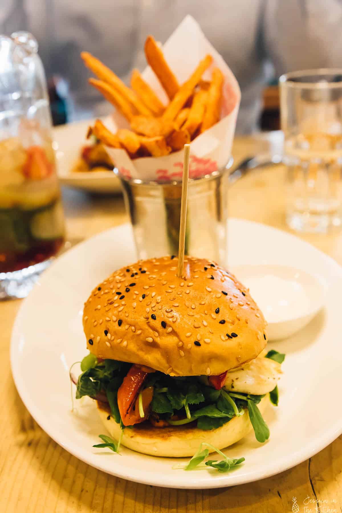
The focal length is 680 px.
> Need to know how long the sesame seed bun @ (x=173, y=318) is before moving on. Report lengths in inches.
4.3 inches end to end.
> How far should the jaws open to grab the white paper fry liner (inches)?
Just about 3.8 inches.
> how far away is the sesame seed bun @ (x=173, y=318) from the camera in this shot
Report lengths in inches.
Estimated at 16.1 inches.
